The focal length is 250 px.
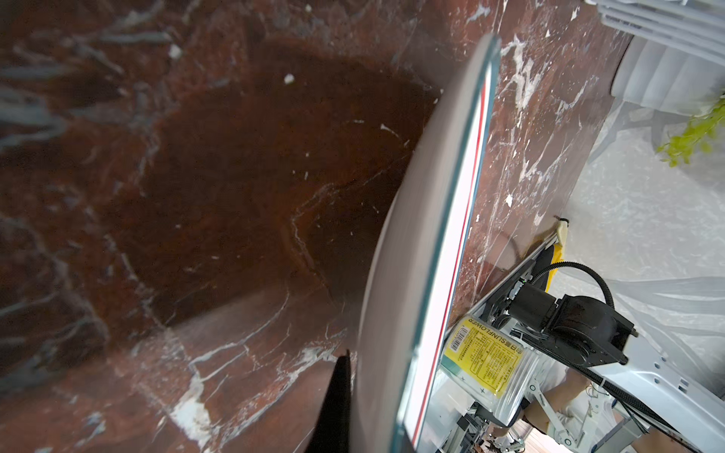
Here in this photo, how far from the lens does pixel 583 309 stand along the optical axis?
0.377 meters

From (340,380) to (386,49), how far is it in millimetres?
116

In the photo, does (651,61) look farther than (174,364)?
Yes

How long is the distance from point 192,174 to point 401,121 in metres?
0.092

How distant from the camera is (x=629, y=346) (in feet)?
1.139

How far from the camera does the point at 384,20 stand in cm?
9.8

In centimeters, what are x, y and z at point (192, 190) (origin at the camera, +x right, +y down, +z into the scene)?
(-5.1, -1.0, 7.7)

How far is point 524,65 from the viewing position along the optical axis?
18.9cm

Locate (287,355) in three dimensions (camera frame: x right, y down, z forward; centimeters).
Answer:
(-3.9, 6.4, 13.4)

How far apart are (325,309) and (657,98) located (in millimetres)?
566

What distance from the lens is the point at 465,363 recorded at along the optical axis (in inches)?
11.97

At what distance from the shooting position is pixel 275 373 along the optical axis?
0.438ft

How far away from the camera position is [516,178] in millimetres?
275

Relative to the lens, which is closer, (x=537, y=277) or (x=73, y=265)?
(x=73, y=265)

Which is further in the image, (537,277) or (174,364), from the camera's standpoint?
(537,277)

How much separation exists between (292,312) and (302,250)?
32 mm

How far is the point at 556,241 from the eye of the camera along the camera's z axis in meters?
0.596
